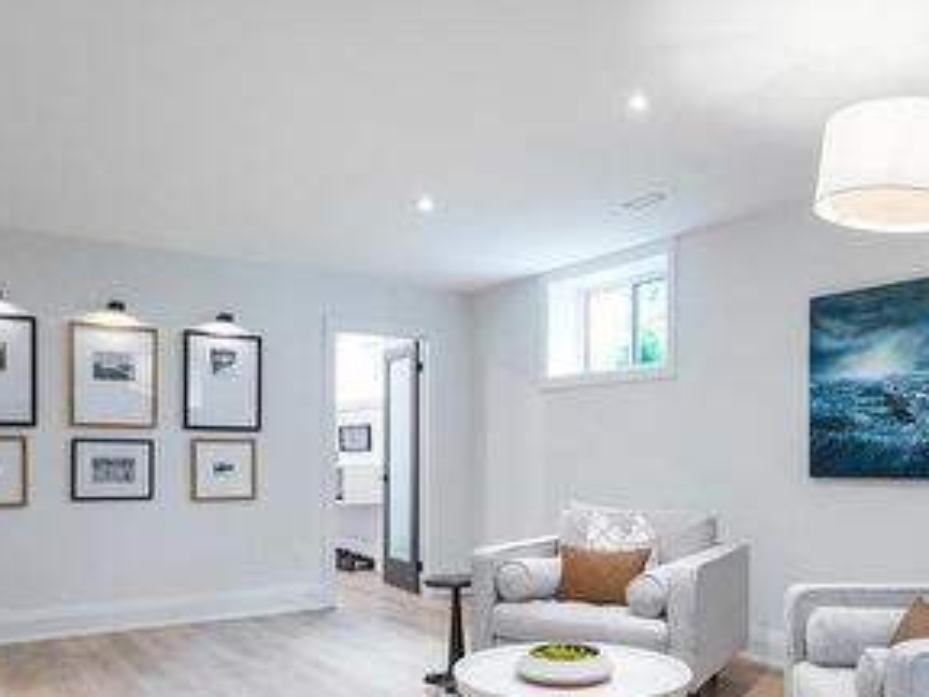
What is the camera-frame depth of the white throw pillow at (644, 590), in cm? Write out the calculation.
Edge pixels: (655, 567), (655, 618)
Real size across the line of sight ≈ 21.4 cm
Apparent size = 618 − 567 = 51 px
Focal length ≈ 880 px
Distance from the camera = focal length × real size ÷ apparent size = 880 × 21.4 ÷ 51 = 369.3 cm
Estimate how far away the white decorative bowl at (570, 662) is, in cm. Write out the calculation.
Edge pixels: (517, 665), (612, 665)
Real size across the line of sight ≈ 29.4 cm
Apparent size = 612 − 517 = 95 px
Distance from the camera = focal length × real size ÷ apparent size = 880 × 29.4 ÷ 95 = 272.3 cm
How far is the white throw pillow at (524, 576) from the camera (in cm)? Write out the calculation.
Edge pixels: (495, 581), (560, 577)
Real size across the line of sight ≈ 30.1 cm
Apparent size = √((560 − 495)² + (581 − 577)²) = 65 px
Distance from the camera = focal length × real size ÷ apparent size = 880 × 30.1 ÷ 65 = 407.5 cm
